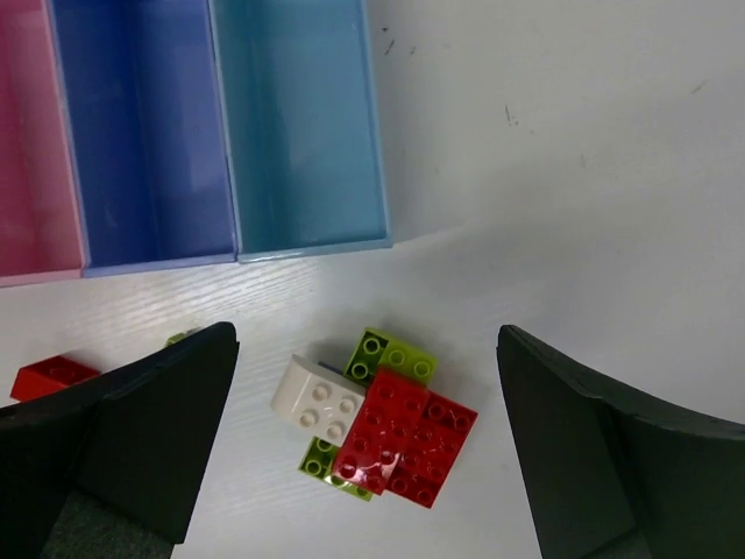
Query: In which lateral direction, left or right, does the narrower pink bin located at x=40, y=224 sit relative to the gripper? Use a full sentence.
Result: To grasp the narrower pink bin located at x=40, y=224, the jaws have to slide left.
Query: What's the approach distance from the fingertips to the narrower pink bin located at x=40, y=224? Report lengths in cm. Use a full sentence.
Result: The axial distance from the jaws to the narrower pink bin located at x=40, y=224 is 12.4 cm.
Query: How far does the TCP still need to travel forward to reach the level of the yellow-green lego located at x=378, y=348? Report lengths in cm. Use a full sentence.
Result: Moving straight along its axis, the tool tip reaches the level of the yellow-green lego located at x=378, y=348 after 5.9 cm.
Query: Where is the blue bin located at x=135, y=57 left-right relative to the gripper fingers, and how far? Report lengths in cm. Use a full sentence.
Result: Seen from the wrist camera, the blue bin located at x=135, y=57 is offset from the fingertips by 14.7 cm to the left.
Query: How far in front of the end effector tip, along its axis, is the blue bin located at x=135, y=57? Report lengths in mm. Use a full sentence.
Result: The fingertips would draw even with the blue bin located at x=135, y=57 after a forward move of 198 mm.
